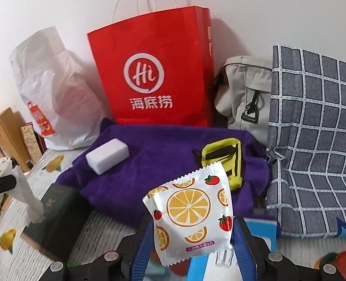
(1) Is the camera more than 20 in away from the dark green box @ (57, 217)? Format: JSON
Solution: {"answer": false}
(2) In this picture, how far from the camera is pixel (344, 151), in inches? Format: JSON
Solution: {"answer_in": 9}
(3) How far does the white sachet @ (191, 217) lie from the point of view of this shot, in inches? Format: JSON
Solution: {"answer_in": 4}
